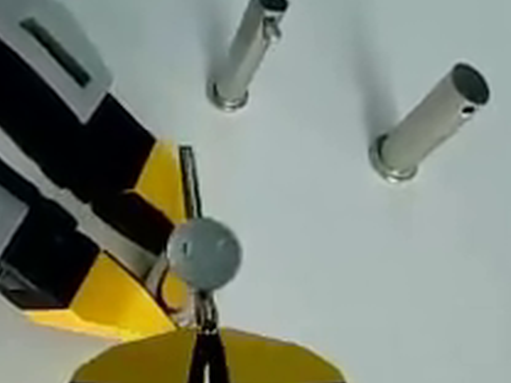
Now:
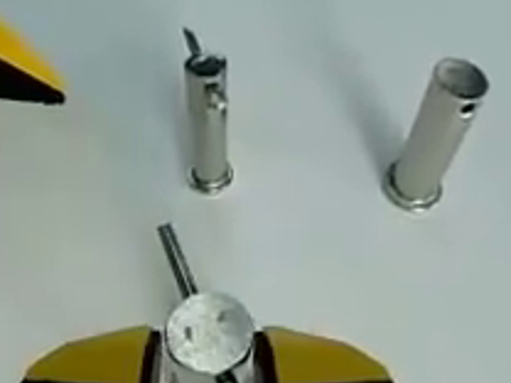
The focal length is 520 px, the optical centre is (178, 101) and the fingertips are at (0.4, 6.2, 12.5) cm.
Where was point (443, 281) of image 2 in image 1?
[396, 251]
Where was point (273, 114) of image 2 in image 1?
[294, 57]
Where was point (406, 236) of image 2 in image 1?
[376, 204]
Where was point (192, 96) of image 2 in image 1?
[247, 23]
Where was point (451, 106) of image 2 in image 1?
[455, 104]
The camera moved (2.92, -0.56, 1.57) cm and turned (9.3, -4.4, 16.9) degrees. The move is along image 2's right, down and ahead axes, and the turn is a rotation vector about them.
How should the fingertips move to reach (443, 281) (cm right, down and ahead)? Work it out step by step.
Same point in image 1: (396, 251)
Lens distortion: too large to triangulate
Depth by eye ≈ 16.9 cm
Right of the camera ≈ 9.9 cm
Down from the camera ≈ 6.8 cm
From the fingertips = (right, down, depth) - fingertips = (9.9, 6.8, 16.9) - (0.4, 6.2, 12.5) = (9.5, 0.6, 4.4) cm
Between the fingers? no
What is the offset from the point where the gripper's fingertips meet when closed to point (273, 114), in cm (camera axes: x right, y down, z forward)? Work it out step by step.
Same point in image 1: (294, 57)
Lens distortion: small
Without the rotation = (294, 57) rotated by (-9.3, 4.4, -16.9) degrees = (330, 102)
Disparity in x = 330 - 273 = 57 px
Pixels from centre = 330 - 178 = 152 px
Depth = (focal length * move right - pixels from centre * move ahead) / disparity = (520 * 2.92 - 152 * 1.57) / 57 = (1518.4 - 238.64) / 57 = 1279.76 / 57 = 22.5 cm
Right of the camera = (x - centre x) * depth / focal length = (273 - 178) * 22.5 / 520 = 4.1 cm
Down from the camera = (y - centre y) * depth / focal length = (114 - 101) * 22.5 / 520 = 0.6 cm
From the fingertips = (right, down, depth) - fingertips = (4.1, 0.6, 22.5) - (0.4, 6.2, 12.5) = (3.7, -5.6, 10.0) cm
Between the fingers? no
